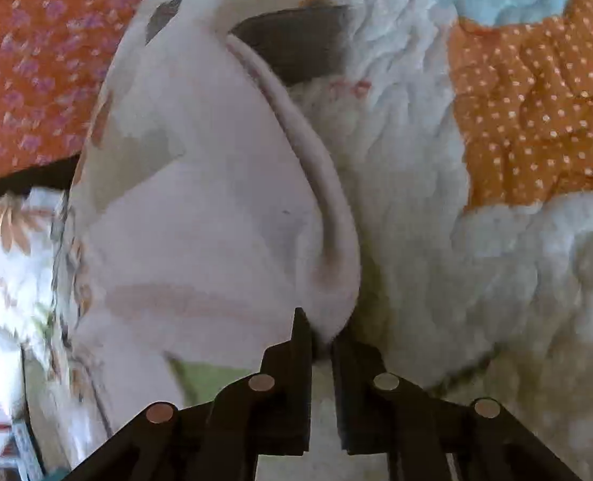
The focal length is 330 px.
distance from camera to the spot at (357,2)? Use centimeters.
The depth is 13.8 cm.

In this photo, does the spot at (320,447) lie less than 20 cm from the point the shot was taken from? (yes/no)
Yes.

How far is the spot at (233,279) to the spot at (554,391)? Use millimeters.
Somewhere around 152 mm.

